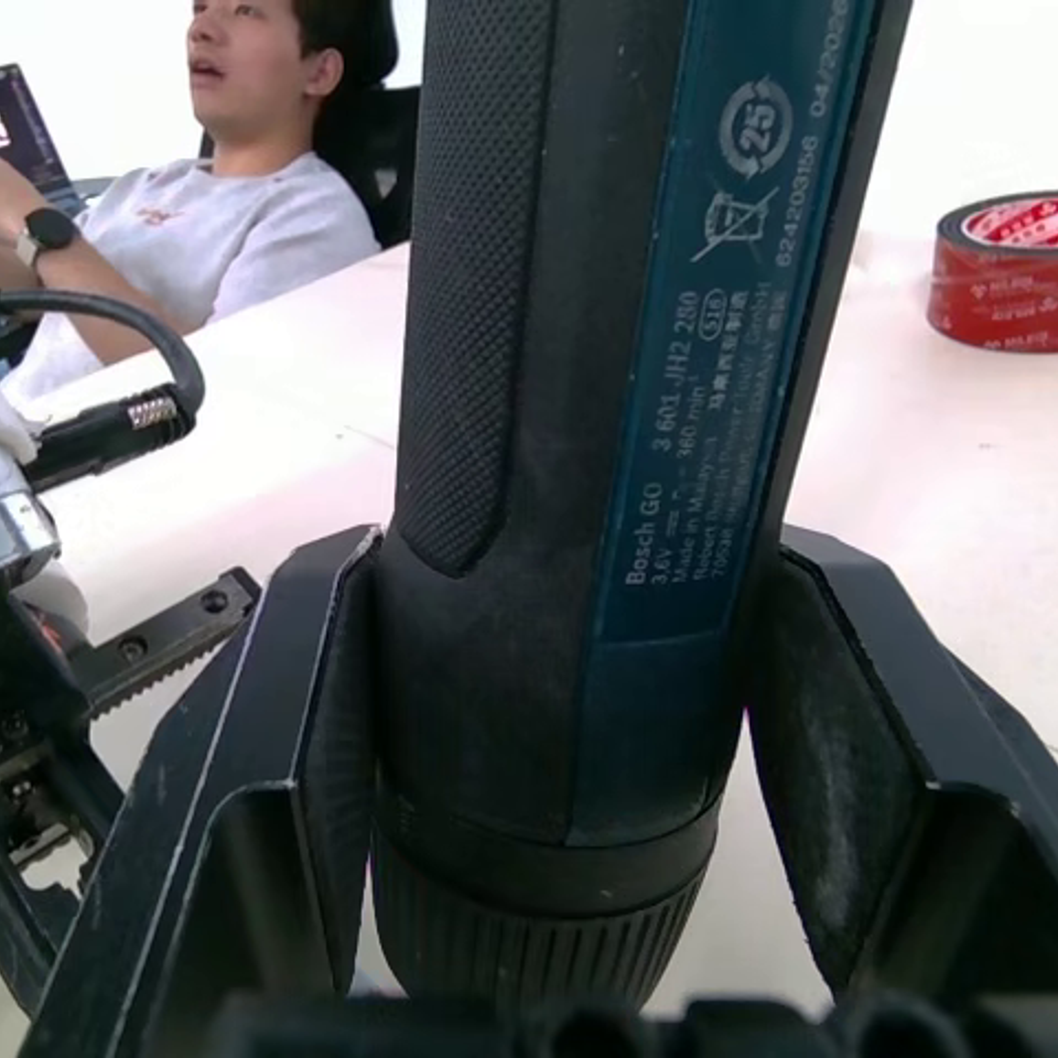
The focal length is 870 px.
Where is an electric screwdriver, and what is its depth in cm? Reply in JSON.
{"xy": [635, 166], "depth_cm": 5.8}
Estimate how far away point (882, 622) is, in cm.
6.8
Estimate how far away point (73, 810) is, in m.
0.148
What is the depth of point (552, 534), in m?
0.067
